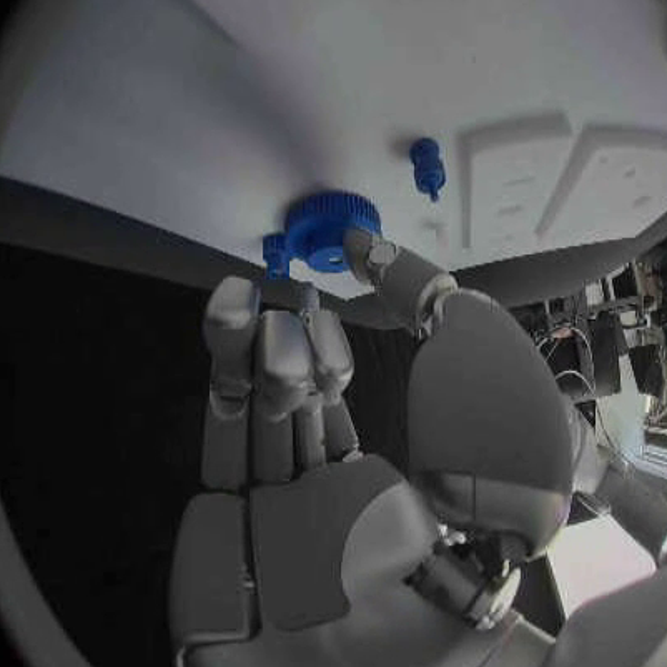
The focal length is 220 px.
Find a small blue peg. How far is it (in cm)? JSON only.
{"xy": [426, 167], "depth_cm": 8.3}
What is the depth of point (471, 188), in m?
0.103
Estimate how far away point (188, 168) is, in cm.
7.2
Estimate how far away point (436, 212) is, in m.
0.135
